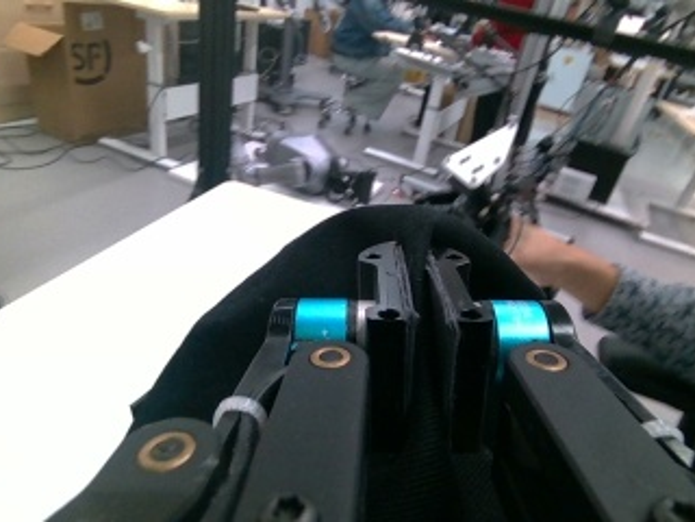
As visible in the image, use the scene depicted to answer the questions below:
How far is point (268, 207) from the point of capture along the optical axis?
81.2cm

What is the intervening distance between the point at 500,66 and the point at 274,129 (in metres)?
1.864

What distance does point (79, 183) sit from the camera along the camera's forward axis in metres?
2.110

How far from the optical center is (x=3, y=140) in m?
2.358

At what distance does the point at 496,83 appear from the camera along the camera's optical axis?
5.320ft

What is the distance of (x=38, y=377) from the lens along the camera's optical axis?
44.5cm

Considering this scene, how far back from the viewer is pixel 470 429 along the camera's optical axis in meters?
0.084

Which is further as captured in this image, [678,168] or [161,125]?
[678,168]

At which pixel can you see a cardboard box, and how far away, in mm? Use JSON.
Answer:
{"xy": [83, 66], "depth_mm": 2340}

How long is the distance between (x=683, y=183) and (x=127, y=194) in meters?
3.625

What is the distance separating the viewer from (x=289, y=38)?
362.1cm

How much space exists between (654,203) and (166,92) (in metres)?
3.088

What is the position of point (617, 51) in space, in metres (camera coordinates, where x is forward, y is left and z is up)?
(1.021, -0.602, 0.466)

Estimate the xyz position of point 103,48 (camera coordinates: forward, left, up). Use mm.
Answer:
(2390, 1225, 1063)

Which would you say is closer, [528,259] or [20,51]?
[528,259]

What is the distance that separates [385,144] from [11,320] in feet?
10.034

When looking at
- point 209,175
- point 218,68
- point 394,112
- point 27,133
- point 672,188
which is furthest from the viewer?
point 394,112

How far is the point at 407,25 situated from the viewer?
2.987 m
